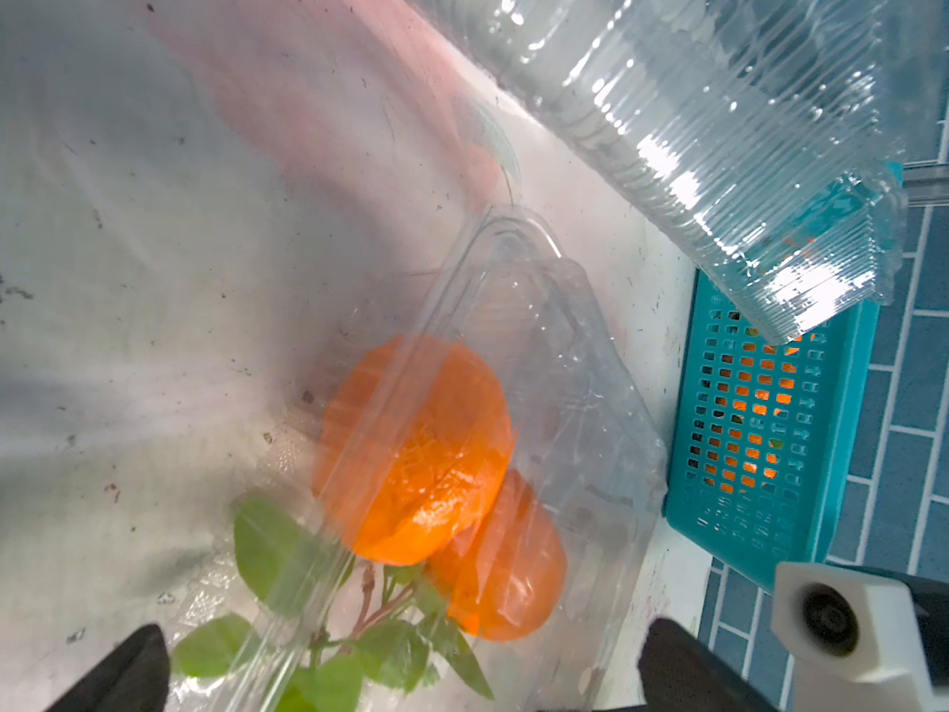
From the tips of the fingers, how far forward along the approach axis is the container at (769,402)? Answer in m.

0.244 m.

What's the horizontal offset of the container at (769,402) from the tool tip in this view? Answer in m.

Right 0.272 m.

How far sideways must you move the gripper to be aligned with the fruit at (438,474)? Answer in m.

Right 0.008 m.

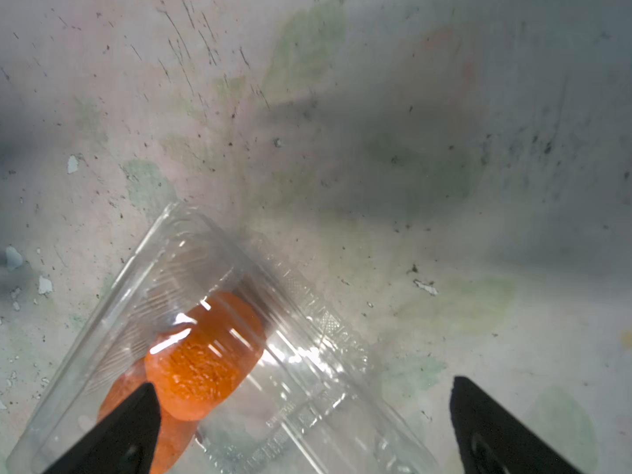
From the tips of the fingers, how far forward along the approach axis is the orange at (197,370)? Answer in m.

0.035 m.

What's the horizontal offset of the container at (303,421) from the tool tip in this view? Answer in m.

Right 0.004 m.

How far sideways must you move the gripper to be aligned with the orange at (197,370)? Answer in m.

Left 0.048 m.

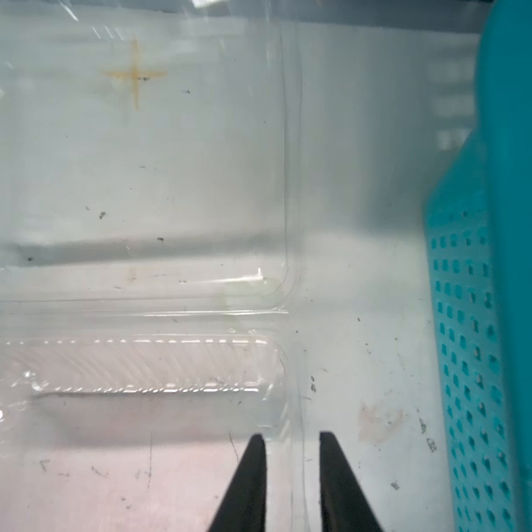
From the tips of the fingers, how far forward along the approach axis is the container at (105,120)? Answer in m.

0.128 m.

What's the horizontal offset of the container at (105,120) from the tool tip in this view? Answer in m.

Left 0.105 m.

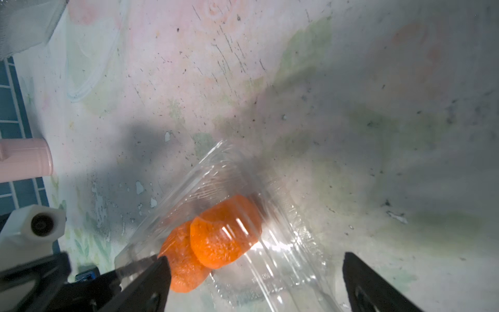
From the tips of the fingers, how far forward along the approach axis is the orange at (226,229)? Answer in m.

0.038 m.

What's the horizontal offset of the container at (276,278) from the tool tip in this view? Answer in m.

Right 0.022 m.

